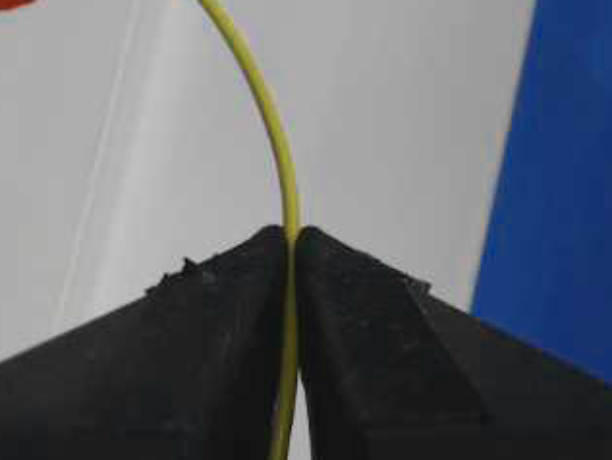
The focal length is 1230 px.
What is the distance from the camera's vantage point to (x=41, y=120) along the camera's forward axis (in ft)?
0.791

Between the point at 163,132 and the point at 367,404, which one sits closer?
the point at 367,404

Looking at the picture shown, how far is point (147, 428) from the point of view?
0.075 m

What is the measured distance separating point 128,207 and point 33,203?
0.095 feet

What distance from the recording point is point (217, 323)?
104 millimetres

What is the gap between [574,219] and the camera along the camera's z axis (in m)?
0.284

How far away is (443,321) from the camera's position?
0.363ft

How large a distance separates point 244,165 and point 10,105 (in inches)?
2.15

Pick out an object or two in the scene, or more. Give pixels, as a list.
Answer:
- solder (290, 192)

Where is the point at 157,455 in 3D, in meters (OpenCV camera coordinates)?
(-0.009, 0.013, 0.072)

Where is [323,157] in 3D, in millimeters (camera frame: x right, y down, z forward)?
(4, -16, 273)

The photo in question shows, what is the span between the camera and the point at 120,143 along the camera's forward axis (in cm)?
26.4

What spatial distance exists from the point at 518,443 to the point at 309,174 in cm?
19.9

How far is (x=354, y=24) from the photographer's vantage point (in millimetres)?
274

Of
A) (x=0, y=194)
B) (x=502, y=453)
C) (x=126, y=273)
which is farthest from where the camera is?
(x=126, y=273)

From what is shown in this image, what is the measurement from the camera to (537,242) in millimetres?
283

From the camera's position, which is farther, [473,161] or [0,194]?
[473,161]

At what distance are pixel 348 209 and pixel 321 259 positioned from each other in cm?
13.5
